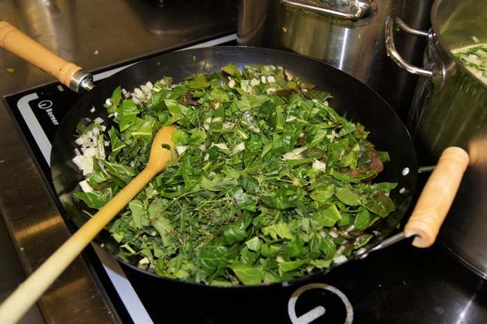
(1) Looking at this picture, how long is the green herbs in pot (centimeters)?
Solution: 33.7
